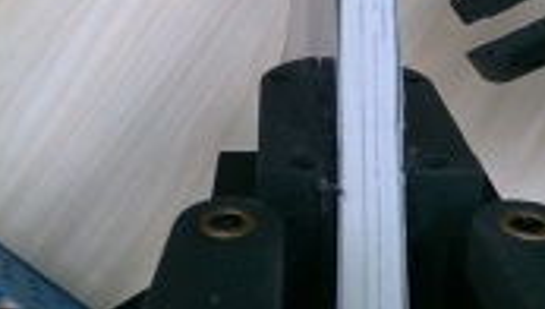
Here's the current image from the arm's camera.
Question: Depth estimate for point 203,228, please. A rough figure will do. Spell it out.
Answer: Eight centimetres.

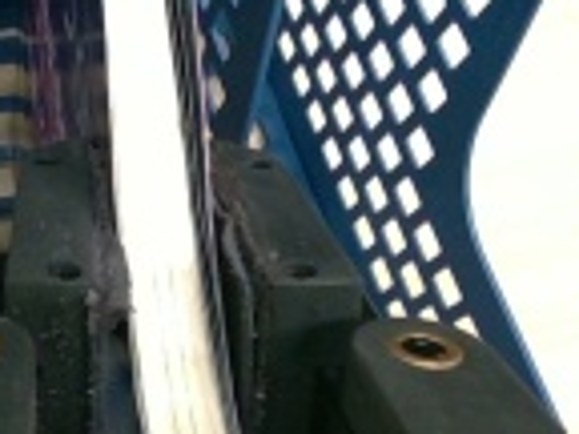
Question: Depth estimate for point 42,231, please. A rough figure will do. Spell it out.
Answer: Nine centimetres.

